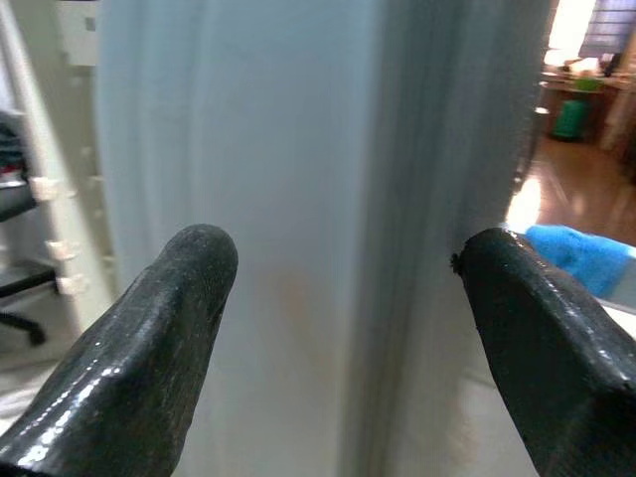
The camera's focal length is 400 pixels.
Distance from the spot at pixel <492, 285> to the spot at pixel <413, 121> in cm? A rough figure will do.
Straight-line distance, the spot at pixel <413, 121> to the spot at pixel <492, 285>: 4 centimetres.
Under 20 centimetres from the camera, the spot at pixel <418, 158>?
yes
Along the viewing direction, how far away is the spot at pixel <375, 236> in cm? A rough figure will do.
Relative to the camera, the spot at pixel <375, 236> sits at a depth of 11 centimetres.
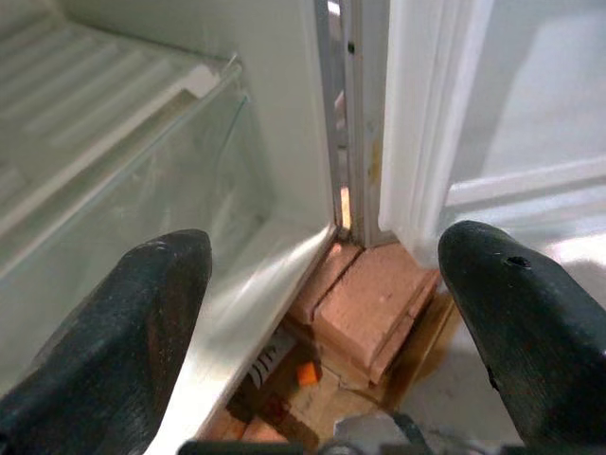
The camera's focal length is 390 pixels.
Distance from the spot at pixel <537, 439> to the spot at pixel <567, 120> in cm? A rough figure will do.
Straight-line distance, the spot at pixel <567, 120> to the spot at pixel <537, 439>: 39 centimetres.
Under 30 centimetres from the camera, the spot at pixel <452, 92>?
yes
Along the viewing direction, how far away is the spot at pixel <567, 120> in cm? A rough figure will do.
Relative to the camera, the spot at pixel <567, 120> sits at a depth of 37 centimetres.
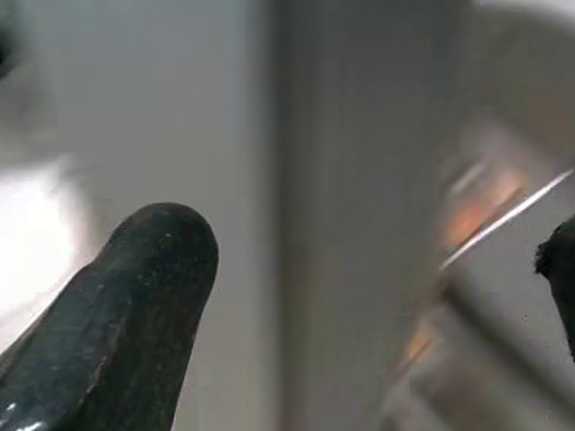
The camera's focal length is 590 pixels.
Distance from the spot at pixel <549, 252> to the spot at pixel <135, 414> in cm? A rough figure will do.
Straight-line distance, the spot at pixel <135, 414> to the spot at pixel <549, 252>: 7 centimetres.
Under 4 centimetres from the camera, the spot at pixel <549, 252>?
no
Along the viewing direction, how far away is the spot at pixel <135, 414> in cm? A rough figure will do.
Relative to the camera, the spot at pixel <135, 414> sits at a depth of 7 centimetres.
